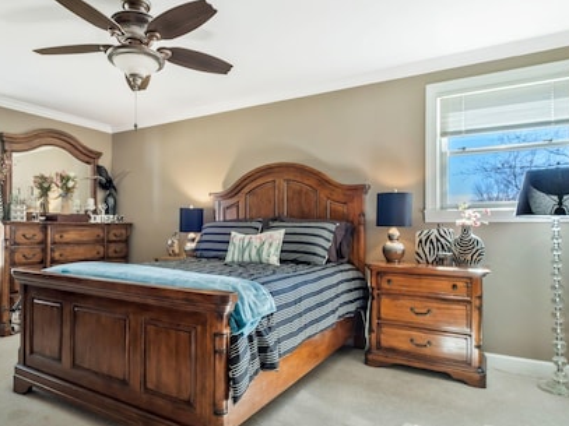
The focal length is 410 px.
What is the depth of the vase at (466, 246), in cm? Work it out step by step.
Edge pixels: (468, 225), (468, 267)
True span ≈ 31.4 cm
Apparent span = 267 - 225 = 42 px
Depth = focal length * true span / apparent span = 410 * 31.4 / 42 = 306.5 cm
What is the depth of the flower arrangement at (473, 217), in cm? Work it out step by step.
Edge pixels: (455, 221), (488, 221)
True span ≈ 26.6 cm
Apparent span = 488 - 455 = 33 px
Depth = focal length * true span / apparent span = 410 * 26.6 / 33 = 330.5 cm
